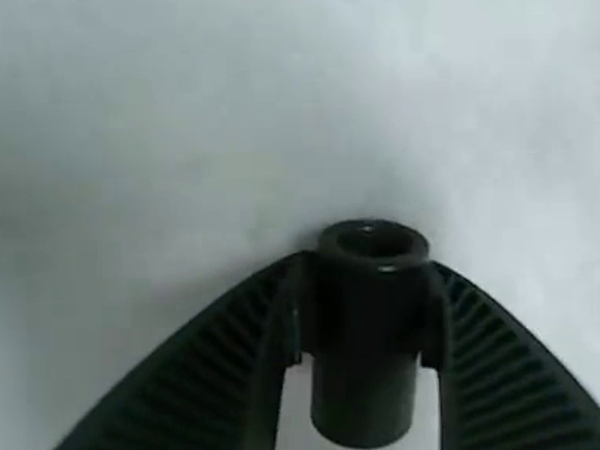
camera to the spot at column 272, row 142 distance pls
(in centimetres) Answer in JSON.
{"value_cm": 12.8}
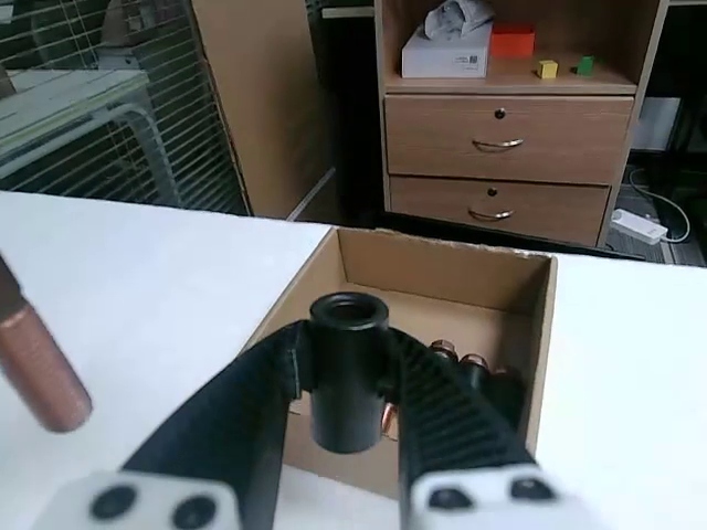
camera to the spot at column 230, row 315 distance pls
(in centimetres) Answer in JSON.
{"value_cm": 37.5}
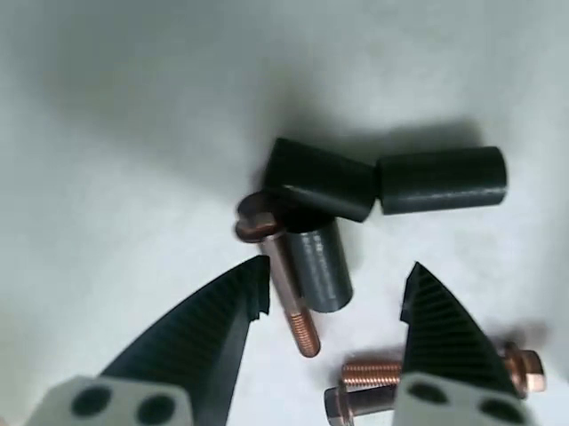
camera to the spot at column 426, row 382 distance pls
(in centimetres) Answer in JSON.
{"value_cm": 7.8}
